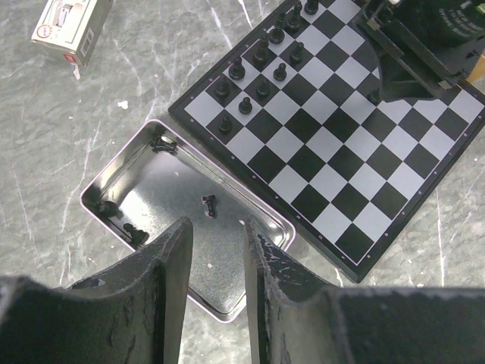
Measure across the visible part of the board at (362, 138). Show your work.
Physical span ≈ 28.1 cm
Opposite edges: (247, 36), (427, 195)
Apparent span = √((427 - 247)² + (195 - 36)²) = 240 px
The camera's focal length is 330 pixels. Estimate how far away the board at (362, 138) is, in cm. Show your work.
Depth = focal length × physical span / apparent span = 330 × 28.1 / 240 = 38.6 cm
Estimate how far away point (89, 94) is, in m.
0.393
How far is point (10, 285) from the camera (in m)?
0.034
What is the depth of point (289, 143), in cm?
37.2
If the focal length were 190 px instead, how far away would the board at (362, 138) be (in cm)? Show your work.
Depth = focal length × physical span / apparent span = 190 × 28.1 / 240 = 22.2 cm
